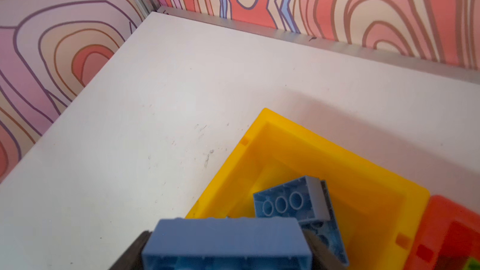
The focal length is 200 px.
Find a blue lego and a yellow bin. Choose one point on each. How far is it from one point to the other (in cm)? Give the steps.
Blue lego: pixel (295, 199), depth: about 17.1 cm
Yellow bin: pixel (379, 203), depth: about 14.6 cm
Offset across the image: about 5.2 cm
Depth offset = 17.1 - 14.6 = 2.5 cm
Total distance = sqrt(offset across the image^2 + depth offset^2) = sqrt(5.2^2 + 2.5^2) = 5.8 cm
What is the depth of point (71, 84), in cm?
43.1
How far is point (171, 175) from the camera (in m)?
0.263
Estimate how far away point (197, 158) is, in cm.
26.4
